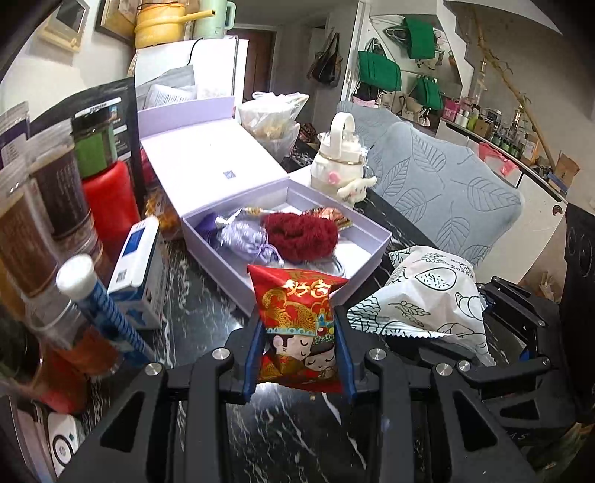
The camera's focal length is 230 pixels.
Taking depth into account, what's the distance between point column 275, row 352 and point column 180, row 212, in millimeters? 269 mm
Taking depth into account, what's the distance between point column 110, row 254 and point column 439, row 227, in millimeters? 659 mm
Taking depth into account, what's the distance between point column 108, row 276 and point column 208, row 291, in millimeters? 132 mm
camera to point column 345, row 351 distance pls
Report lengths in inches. 3.2 in
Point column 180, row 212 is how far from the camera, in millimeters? 290 mm
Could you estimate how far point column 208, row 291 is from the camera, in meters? 0.276 m
